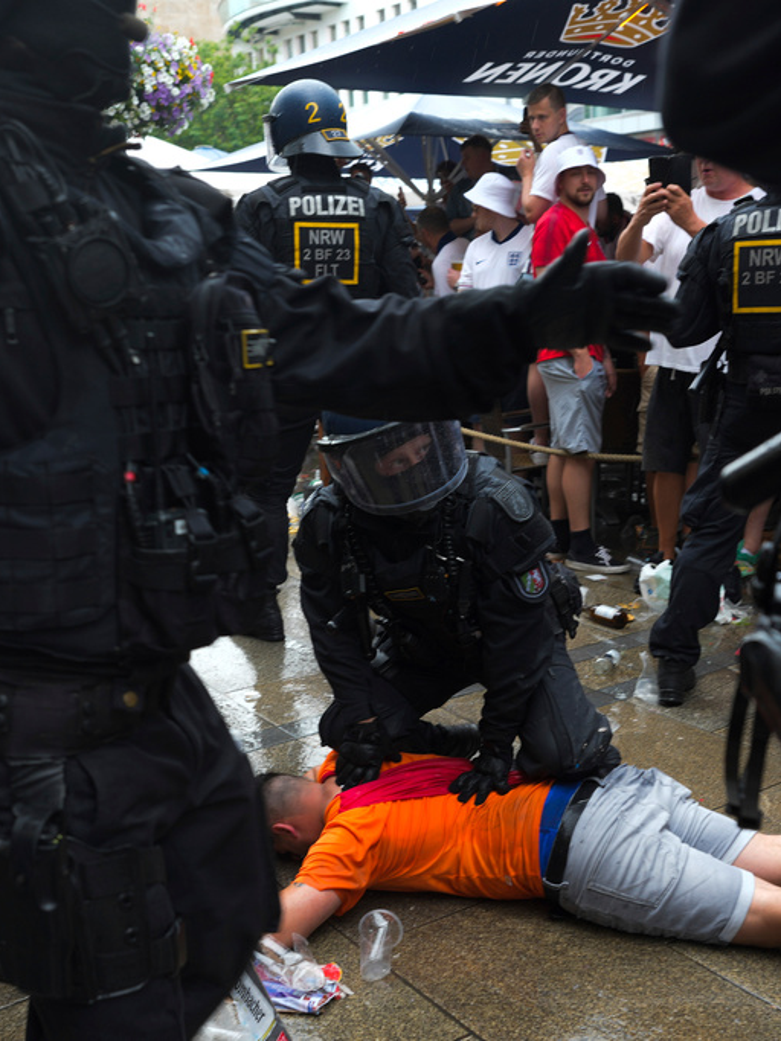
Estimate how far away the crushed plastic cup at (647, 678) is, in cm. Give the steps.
Edge pixels: (647, 651), (644, 702)
True size ≈ 20.9 cm
Size in the image = √((647 - 644)² + (702 - 651)²) = 51 px
Focal length ≈ 1110 px
Distance = focal length × true size / size in the image = 1110 × 20.9 / 51 = 454.9 cm
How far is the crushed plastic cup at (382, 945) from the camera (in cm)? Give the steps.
Edge pixels: (380, 909), (380, 979)
True size ≈ 18.1 cm
Size in the image = 979 - 909 = 70 px
Distance = focal length × true size / size in the image = 1110 × 18.1 / 70 = 287.0 cm
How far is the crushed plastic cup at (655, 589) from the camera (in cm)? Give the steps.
Edge pixels: (663, 560), (658, 613)
True size ≈ 25.8 cm
Size in the image = √((663 - 658)² + (613 - 560)²) = 53 px
Distance = focal length × true size / size in the image = 1110 × 25.8 / 53 = 540.3 cm
